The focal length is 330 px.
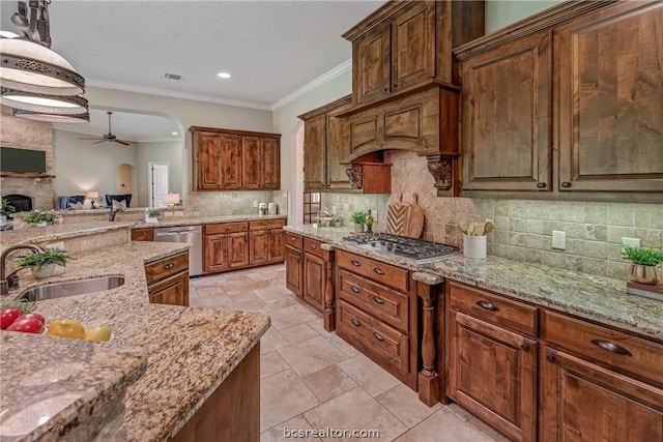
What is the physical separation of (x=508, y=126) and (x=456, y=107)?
434mm

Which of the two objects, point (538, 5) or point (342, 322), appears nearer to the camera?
point (538, 5)

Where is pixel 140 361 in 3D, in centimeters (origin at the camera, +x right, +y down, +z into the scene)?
(-34, 25, 58)

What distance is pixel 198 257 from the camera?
532 centimetres

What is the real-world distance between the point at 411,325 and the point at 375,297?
1.34 ft

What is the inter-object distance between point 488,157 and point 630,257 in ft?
3.12

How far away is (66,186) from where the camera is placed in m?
9.59

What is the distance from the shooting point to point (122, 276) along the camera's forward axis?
2.15 meters

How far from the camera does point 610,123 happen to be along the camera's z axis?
165 centimetres

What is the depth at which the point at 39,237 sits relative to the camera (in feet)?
7.62

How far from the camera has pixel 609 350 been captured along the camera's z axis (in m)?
1.39

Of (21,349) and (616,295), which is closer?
(21,349)

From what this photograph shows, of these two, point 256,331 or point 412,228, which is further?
point 412,228

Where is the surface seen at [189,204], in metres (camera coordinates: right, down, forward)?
(-2.50, -0.29, 5.78)

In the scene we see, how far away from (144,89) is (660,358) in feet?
20.8

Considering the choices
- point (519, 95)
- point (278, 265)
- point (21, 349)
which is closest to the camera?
point (21, 349)

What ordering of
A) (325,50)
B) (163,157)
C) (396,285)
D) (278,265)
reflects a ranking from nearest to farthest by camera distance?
(396,285) → (325,50) → (278,265) → (163,157)

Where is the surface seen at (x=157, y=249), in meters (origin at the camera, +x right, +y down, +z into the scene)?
(-1.56, 0.26, 2.95)

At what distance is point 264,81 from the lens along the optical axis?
5.00 m

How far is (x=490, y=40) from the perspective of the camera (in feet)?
7.00

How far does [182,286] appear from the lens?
310 centimetres

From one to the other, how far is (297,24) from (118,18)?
1708 mm

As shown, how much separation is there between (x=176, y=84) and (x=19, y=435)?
563 cm
